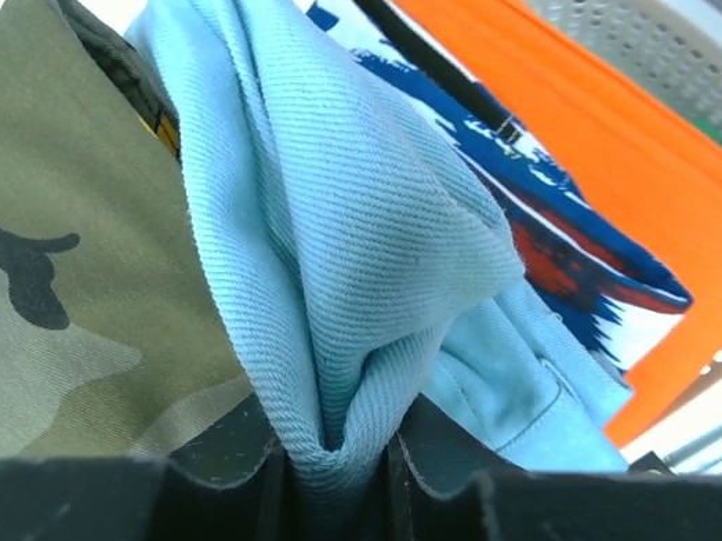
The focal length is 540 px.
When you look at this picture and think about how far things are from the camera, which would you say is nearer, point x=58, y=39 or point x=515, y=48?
point x=58, y=39
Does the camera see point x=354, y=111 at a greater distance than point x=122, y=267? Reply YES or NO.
NO
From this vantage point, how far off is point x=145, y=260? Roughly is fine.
approximately 160 millimeters
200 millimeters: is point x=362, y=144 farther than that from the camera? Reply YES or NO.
NO
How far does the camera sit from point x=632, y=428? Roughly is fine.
approximately 284 millimeters
